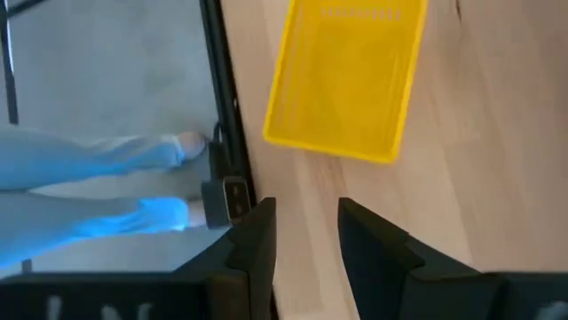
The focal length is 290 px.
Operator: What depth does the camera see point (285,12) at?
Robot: Approx. 316mm
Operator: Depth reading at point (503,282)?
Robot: Approx. 38mm
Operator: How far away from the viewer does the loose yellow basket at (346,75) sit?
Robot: Approx. 287mm
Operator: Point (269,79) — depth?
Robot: Approx. 320mm
